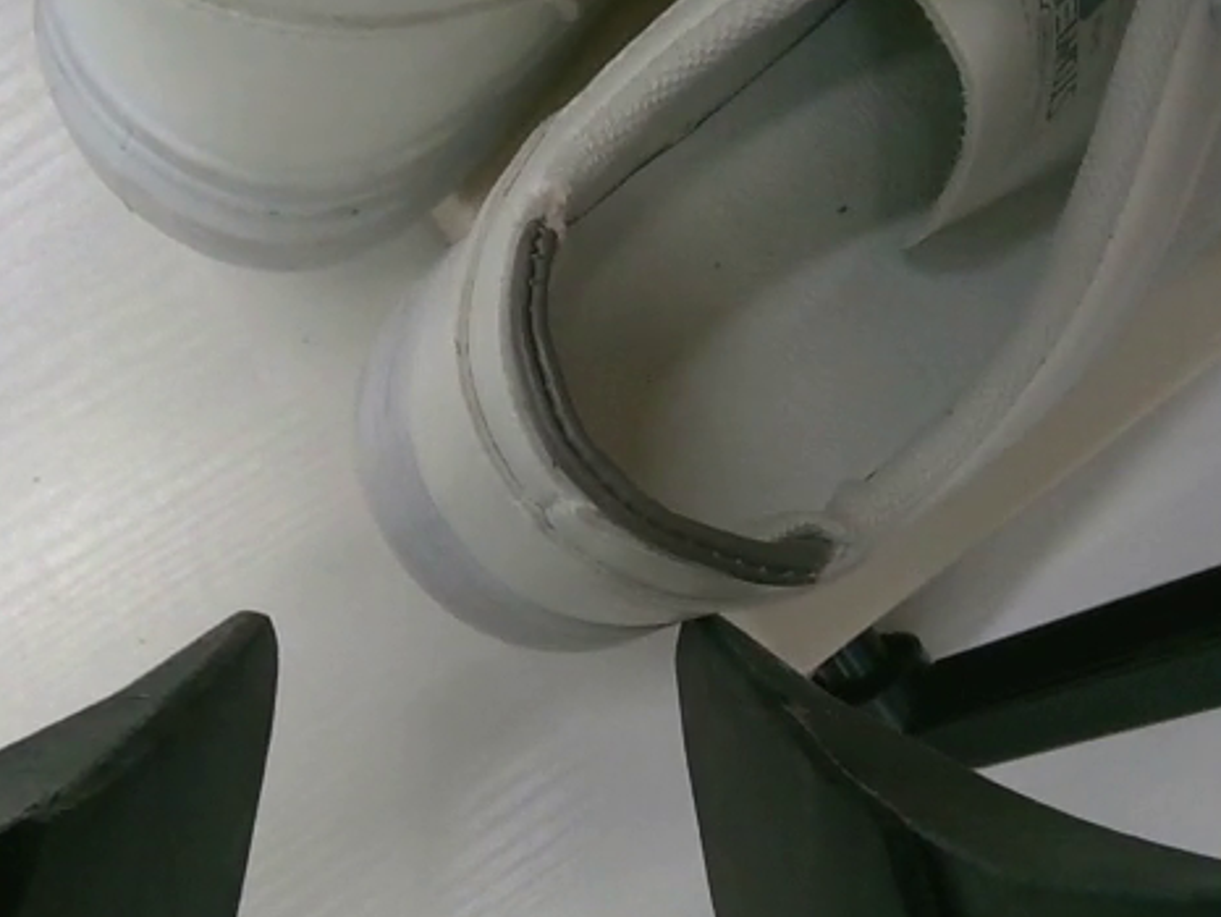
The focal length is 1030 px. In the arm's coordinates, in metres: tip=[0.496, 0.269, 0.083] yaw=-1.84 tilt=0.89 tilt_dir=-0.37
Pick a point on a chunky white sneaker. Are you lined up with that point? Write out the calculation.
Chunky white sneaker: pixel (286, 45)
Spot straight below the gripper: (442, 602)
Gap right in the image ≈ -0.025 m
Gap up in the image ≈ 0.071 m
Image right, in the arm's axes = (cos(yaw), sin(yaw)) = (cos(-1.84), sin(-1.84)) = (-0.266, -0.964)
Image up, in the arm's axes = (-sin(yaw), cos(yaw)) = (0.964, -0.266)
Move = gap right * image right + gap up * image up = -0.025 * (-0.266, -0.964) + 0.071 * (0.964, -0.266) = (0.075, 0.005) m
New position = tip + move = (0.496, 0.269) + (0.075, 0.005) = (0.571, 0.274) m
Length of the move = sqrt(0.075^2 + 0.005^2) = 0.075 m
Lined up (within 0.02 m)? 0.075 >= 0.02, so no
